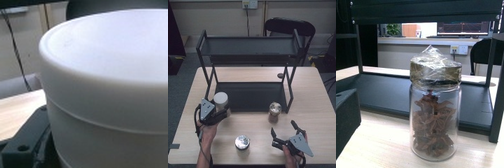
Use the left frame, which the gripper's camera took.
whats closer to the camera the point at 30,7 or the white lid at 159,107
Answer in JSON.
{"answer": "white lid at 159,107"}
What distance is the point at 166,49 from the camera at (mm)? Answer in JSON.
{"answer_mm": 63}
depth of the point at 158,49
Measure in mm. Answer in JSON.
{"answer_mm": 64}
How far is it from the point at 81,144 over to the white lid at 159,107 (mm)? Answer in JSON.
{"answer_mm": 21}
